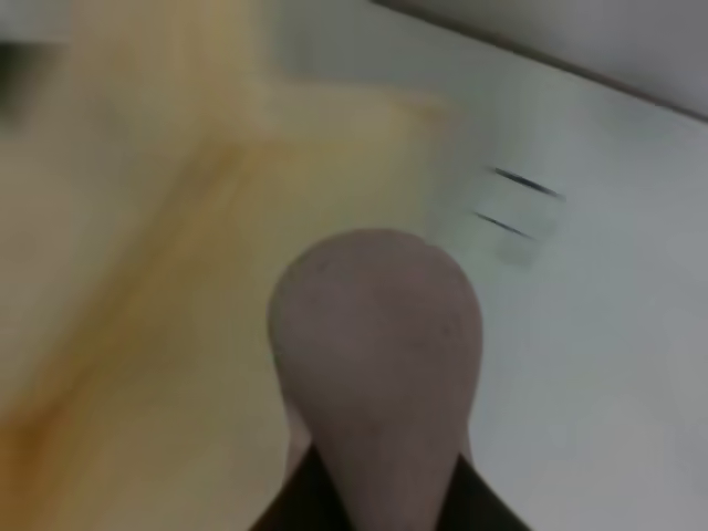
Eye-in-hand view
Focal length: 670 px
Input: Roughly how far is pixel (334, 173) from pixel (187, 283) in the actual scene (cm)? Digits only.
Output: 11.7
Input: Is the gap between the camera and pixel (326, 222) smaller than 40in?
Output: yes
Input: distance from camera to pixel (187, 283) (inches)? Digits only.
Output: 16.8
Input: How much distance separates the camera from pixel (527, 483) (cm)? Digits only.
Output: 33.5
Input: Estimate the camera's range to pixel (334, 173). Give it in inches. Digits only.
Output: 16.7
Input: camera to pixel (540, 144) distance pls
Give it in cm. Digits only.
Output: 39.3
